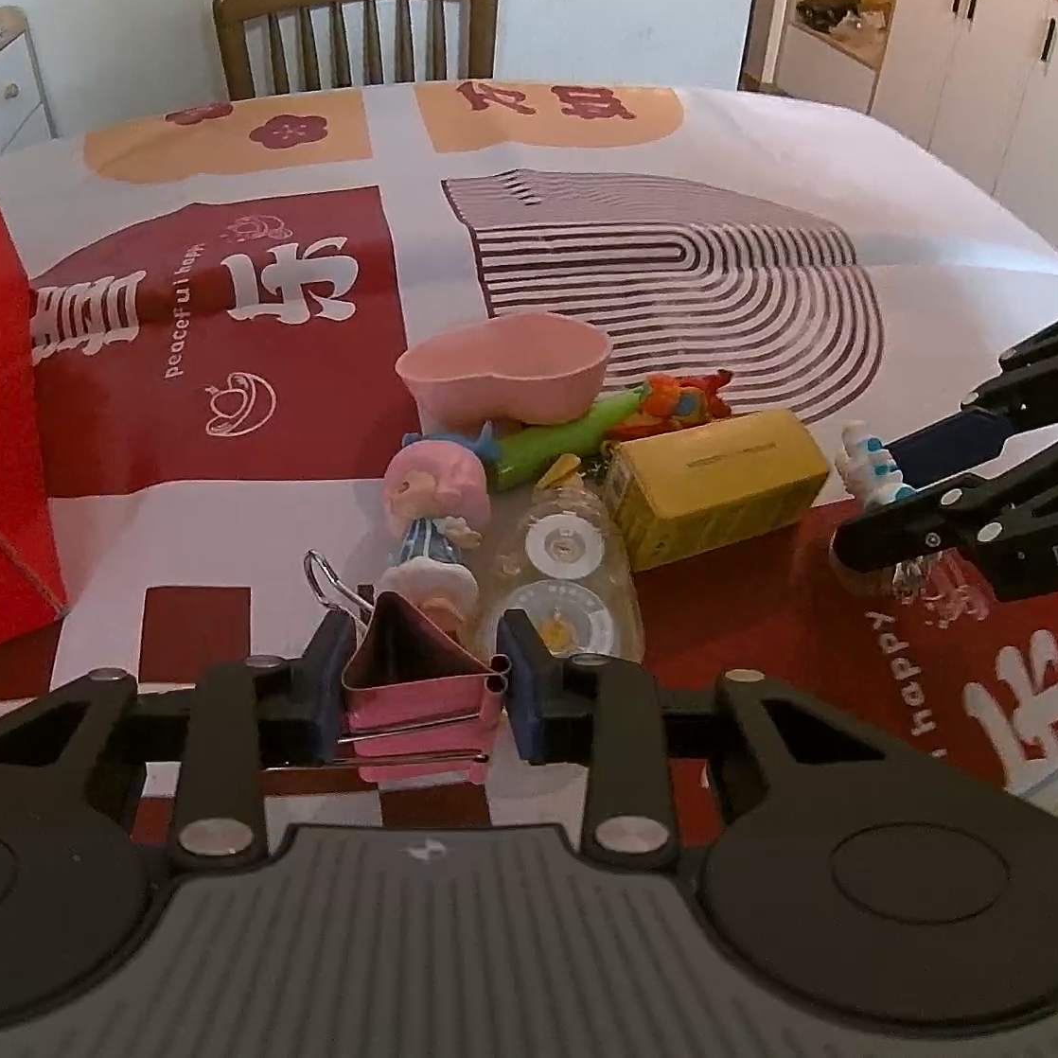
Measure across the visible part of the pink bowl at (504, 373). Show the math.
Physical size ≈ 6.9 cm
Edges: (400, 377), (606, 363)
Size in the image = √((606 - 400)² + (377 - 363)²) = 206 px
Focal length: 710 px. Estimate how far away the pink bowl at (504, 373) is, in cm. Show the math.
Distance from the camera = focal length × physical size / size in the image = 710 × 6.9 / 206 = 23.8 cm
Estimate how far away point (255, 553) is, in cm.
21.5
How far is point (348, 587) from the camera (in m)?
0.210
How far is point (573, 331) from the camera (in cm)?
25.3
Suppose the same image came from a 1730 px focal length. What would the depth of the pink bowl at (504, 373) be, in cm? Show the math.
Distance from the camera = focal length × physical size / size in the image = 1730 × 6.9 / 206 = 57.9 cm
